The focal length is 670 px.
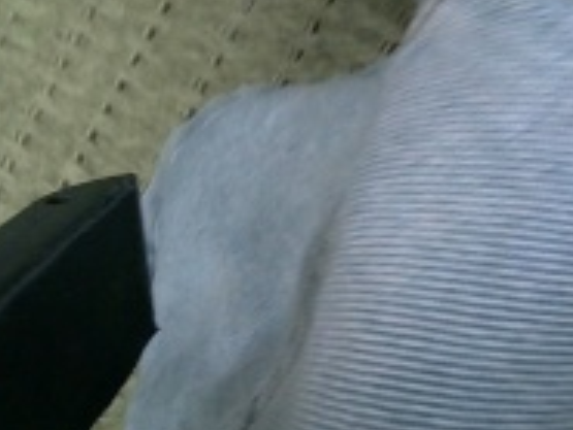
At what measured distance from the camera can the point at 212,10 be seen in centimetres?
23.8

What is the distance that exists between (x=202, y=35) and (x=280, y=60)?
0.03 meters

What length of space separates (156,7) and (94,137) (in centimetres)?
5.1

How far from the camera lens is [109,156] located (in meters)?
0.25

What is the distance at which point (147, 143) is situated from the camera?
247 mm

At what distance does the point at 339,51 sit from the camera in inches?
8.90

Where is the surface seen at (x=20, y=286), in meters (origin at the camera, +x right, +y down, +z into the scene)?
(-0.025, 0.007, 0.071)

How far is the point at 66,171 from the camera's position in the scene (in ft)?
0.84

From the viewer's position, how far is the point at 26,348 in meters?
0.07

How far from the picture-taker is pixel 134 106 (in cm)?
24.7

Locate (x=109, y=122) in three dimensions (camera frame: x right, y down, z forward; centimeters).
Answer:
(-6.0, -3.3, 25.0)

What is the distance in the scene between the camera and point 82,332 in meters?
0.08

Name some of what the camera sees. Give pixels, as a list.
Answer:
- garment (487, 264)
